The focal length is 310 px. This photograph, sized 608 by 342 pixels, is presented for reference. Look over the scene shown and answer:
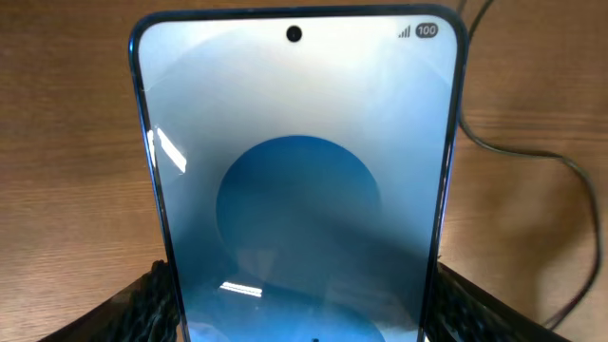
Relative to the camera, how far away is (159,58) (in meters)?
0.07

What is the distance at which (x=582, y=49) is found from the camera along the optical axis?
317mm

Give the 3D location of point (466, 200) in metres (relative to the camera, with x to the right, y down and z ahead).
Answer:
(0.158, 0.029, 0.300)

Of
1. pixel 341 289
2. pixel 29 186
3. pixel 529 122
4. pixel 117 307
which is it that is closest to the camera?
pixel 117 307

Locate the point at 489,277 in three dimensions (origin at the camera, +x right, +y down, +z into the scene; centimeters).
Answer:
(19.0, 10.9, 31.4)

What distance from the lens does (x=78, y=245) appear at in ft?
0.75

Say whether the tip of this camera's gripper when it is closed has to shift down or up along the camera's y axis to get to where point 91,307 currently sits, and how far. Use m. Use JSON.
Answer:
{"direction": "down", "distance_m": 0.070}

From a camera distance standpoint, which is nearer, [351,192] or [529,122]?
[351,192]

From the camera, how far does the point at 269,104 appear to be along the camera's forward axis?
7.5 cm

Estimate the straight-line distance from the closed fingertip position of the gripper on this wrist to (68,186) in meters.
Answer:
0.21

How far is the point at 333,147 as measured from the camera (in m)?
0.08

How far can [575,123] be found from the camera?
1.057 ft

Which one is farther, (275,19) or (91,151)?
(91,151)

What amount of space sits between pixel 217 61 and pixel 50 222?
0.761 feet

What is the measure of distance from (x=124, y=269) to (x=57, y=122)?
0.389ft

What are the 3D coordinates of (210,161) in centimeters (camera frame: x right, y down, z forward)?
(-2.4, -0.2, 7.9)

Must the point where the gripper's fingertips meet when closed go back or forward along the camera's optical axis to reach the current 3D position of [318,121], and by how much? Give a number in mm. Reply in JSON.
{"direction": "back", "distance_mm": 20}

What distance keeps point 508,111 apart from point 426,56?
29.2 centimetres

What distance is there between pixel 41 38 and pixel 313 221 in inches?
9.82

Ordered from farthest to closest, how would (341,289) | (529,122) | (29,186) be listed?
(529,122)
(29,186)
(341,289)

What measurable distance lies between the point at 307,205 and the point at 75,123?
8.70 inches

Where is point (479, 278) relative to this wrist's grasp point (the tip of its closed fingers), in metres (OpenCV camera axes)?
(0.178, 0.075, 0.215)

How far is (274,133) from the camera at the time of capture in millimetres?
77

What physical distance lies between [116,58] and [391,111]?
229mm

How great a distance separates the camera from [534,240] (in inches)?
12.70

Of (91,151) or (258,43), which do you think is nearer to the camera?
(258,43)

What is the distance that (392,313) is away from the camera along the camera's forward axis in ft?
0.30
